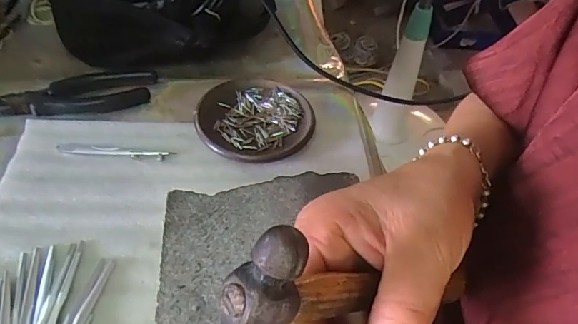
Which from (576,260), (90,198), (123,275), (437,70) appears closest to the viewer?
(576,260)

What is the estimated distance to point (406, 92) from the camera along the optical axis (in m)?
1.044

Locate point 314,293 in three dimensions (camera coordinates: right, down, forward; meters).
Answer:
(0.009, 0.049, 0.158)

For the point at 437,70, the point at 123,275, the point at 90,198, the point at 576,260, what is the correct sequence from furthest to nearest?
the point at 437,70
the point at 90,198
the point at 123,275
the point at 576,260

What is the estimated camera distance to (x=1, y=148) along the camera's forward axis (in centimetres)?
38.7

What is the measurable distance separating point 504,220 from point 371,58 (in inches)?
46.39

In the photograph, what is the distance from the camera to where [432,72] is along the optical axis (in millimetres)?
1427

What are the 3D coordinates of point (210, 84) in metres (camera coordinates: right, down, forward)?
(-0.087, -0.086, 0.473)

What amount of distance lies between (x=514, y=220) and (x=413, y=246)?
0.082 m

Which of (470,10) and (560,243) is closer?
(560,243)

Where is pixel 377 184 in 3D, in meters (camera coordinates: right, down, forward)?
(0.040, 0.010, 0.195)

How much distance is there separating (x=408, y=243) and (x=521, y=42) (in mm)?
219

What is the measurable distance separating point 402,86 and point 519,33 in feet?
2.330

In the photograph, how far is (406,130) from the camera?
1.076m

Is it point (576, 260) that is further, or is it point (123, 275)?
point (123, 275)

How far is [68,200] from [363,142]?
0.275 metres

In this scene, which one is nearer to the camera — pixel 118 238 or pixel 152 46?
pixel 118 238

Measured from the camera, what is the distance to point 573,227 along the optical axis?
0.635ft

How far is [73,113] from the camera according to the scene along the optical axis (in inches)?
16.39

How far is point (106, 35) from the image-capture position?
18.77 inches

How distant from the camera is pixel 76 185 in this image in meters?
0.368

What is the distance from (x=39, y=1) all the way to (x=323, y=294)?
57.5cm

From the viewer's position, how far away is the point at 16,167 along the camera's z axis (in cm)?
37.2
